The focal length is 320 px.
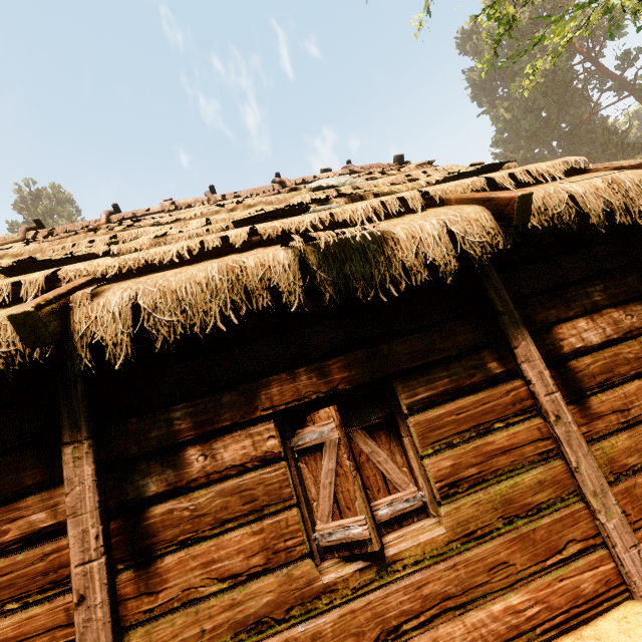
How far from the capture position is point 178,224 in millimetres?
4895

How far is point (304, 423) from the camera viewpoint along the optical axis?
9.39ft

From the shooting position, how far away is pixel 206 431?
269 centimetres

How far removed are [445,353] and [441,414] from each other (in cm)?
58

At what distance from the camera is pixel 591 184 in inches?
135

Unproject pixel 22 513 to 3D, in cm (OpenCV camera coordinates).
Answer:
(-227, 146, 244)

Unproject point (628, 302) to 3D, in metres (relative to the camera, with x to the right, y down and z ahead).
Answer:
(3.33, -0.20, 3.48)

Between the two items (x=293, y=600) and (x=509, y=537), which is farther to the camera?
(x=509, y=537)

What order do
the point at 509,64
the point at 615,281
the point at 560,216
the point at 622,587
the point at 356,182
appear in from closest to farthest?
the point at 622,587 < the point at 560,216 < the point at 615,281 < the point at 356,182 < the point at 509,64

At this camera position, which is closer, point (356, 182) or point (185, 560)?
point (185, 560)

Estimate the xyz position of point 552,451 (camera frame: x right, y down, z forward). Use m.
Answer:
(2.08, 1.18, 2.89)

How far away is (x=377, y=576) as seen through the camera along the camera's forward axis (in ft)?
8.16

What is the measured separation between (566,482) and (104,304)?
4196 millimetres

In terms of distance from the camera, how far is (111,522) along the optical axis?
2.48m

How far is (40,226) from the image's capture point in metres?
7.45

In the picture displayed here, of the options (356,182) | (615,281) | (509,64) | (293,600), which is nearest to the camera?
(293,600)

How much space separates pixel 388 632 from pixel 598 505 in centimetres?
200

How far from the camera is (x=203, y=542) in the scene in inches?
98.1

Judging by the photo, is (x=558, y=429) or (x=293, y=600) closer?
(x=293, y=600)

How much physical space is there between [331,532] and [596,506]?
223 cm

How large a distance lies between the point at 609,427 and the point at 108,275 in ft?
16.4

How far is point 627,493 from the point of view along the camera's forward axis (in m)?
2.83

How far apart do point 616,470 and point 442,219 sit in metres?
2.77
